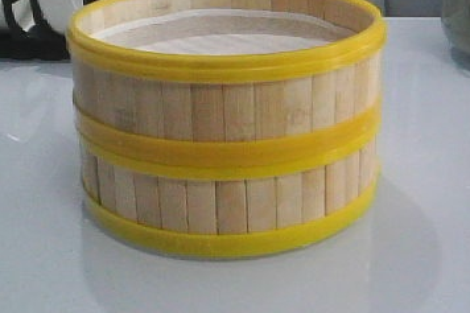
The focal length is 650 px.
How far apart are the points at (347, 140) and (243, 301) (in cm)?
11.8
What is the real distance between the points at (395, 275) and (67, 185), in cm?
25.7
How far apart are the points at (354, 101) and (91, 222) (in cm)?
19.6
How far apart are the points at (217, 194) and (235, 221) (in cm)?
2.1
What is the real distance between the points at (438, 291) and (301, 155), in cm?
11.2
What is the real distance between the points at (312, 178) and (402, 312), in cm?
9.4
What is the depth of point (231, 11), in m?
0.557
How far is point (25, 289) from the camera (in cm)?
38.0
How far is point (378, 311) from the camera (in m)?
0.361
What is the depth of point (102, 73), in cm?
38.3
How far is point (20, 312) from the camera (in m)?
0.361
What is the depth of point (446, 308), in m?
0.363
